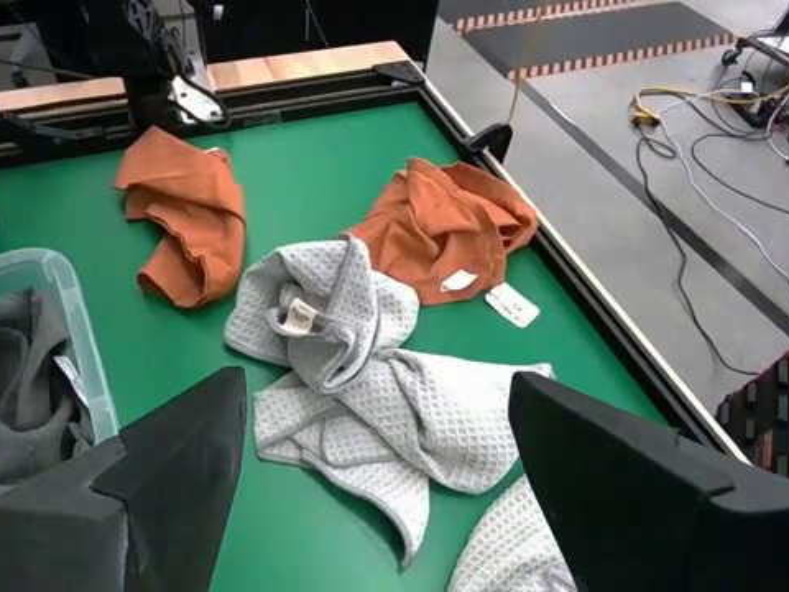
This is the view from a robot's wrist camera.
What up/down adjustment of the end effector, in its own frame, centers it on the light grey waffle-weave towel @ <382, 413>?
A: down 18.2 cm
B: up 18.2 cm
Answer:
A: down 18.2 cm
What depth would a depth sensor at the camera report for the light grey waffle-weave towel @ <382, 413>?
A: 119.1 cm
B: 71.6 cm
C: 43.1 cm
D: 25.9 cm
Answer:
C: 43.1 cm
